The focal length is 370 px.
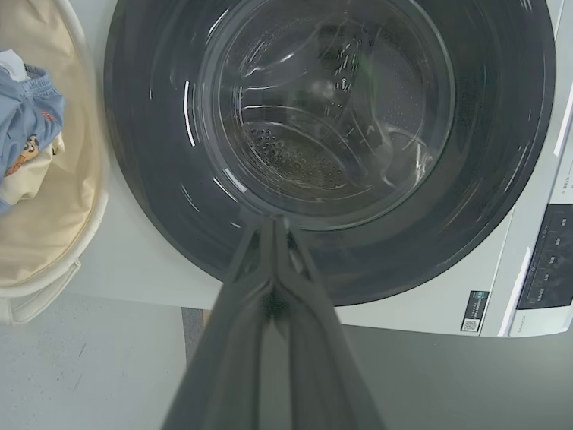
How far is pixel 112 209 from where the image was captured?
1.802ft

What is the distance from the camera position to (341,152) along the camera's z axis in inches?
19.23

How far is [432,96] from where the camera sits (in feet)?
1.444

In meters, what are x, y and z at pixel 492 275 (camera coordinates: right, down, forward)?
(0.292, 0.086, 0.516)

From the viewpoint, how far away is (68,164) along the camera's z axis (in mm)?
499

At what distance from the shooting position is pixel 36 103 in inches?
15.94

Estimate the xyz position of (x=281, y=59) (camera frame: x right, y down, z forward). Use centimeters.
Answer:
(-0.5, -19.8, 46.7)

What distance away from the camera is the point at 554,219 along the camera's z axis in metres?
0.480

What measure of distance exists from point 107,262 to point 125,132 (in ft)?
0.765

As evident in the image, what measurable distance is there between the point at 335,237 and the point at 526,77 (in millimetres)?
285

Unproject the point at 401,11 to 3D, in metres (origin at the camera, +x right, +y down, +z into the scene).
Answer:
(0.133, -0.235, 0.417)

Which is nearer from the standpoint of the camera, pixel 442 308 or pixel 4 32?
pixel 4 32

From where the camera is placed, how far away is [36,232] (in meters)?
0.452

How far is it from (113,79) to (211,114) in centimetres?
12.4

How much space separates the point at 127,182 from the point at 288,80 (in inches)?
9.84

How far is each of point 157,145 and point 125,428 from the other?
93.7cm

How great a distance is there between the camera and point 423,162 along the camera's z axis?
1.505 ft

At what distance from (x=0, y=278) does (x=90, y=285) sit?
265 millimetres

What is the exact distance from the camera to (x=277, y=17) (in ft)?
1.465
